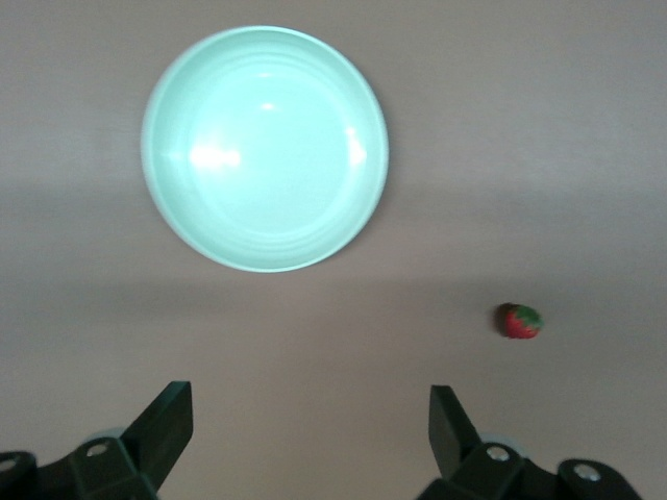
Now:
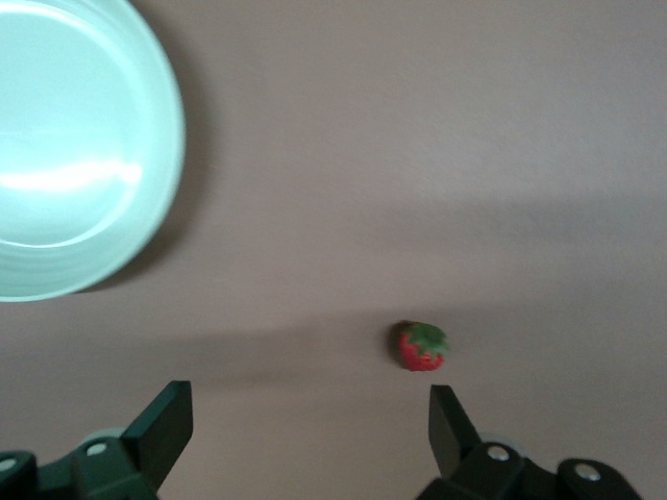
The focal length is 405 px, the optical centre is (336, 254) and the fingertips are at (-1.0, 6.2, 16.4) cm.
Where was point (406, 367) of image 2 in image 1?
[507, 334]
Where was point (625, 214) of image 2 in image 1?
out of view
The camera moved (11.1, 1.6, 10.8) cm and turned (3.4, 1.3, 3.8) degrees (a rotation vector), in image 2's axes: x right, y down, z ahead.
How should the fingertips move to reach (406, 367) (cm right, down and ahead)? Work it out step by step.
In image 1: (507, 334)
Lens distortion: small
Corrected for the turn = (507, 334) rotated by (-3.4, -1.3, -3.8) degrees = (504, 347)
Parallax in x = 504 - 406 = 98 px
Pixels from centre = 504 - 336 = 168 px
Depth = (focal length * move right - pixels from centre * move ahead) / parallax = (405 * 11.1 - 168 * 10.8) / 98 = (4495.5 - 1814.4) / 98 = 2681.1 / 98 = 27.4 cm
Right of the camera = (x - centre x) * depth / focal length = (406 - 336) * 27.4 / 405 = 4.7 cm
Down from the camera = (y - centre y) * depth / focal length = (367 - 254) * 27.4 / 405 = 7.6 cm
Offset = (right, down, depth) - fingertips = (4.7, 7.6, 27.4) - (-1.0, 6.2, 16.4) = (5.7, 1.4, 11.0) cm
Between the fingers? no
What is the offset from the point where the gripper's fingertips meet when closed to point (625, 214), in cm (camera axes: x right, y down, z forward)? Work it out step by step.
In image 1: out of view, so can't triangulate
Depth by eye ~ 28.4 cm
Right of the camera ~ 20.5 cm
Down from the camera ~ -2.9 cm
Offset = (right, down, depth) - fingertips = (20.5, -2.9, 28.4) - (-1.0, 6.2, 16.4) = (21.5, -9.1, 12.0) cm
Between the fingers? no
